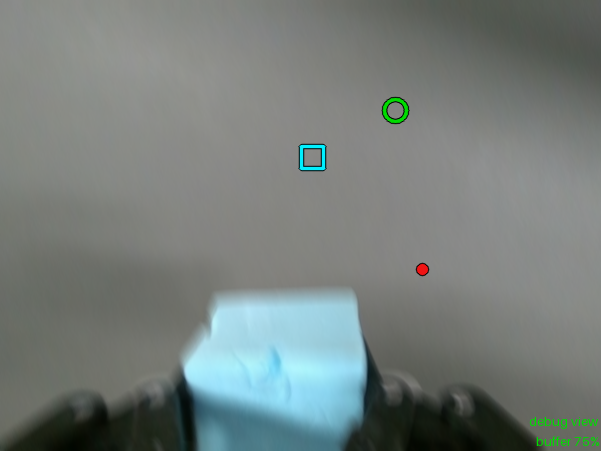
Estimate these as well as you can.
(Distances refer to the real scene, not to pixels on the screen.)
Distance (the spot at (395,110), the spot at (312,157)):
8.2cm
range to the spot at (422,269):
34.9cm
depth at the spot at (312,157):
33.7cm
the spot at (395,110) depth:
33.3cm
